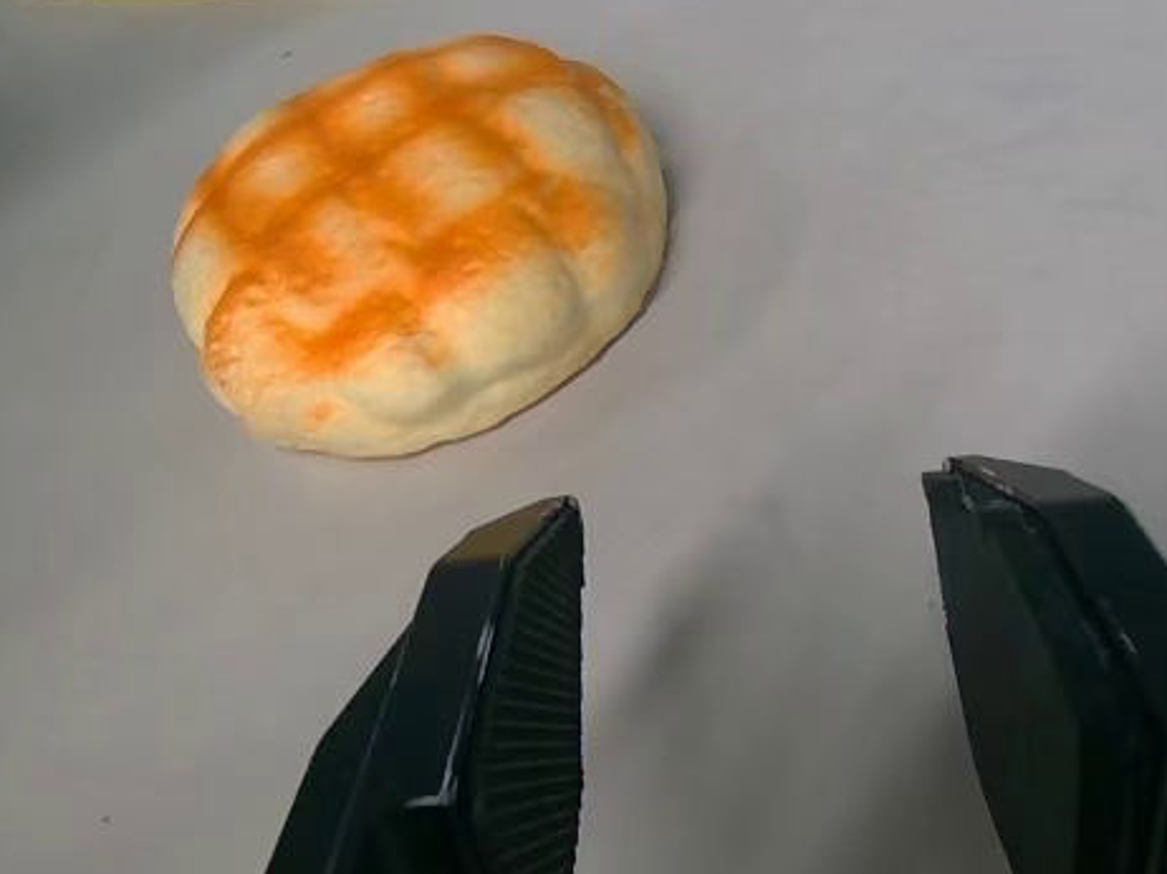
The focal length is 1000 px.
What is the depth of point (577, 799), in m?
0.088
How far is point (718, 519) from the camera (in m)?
0.151
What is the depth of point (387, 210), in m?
0.164
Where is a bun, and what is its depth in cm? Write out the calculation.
Pixel: (418, 243)
Edges: (189, 342), (658, 154)
Size in pixels = √((658 − 189)² + (342 − 154)²) = 505 px
Real size ≈ 8.9 cm
Depth = focal length × real size / size in pixels = 1000 × 8.9 / 505 = 17.6 cm
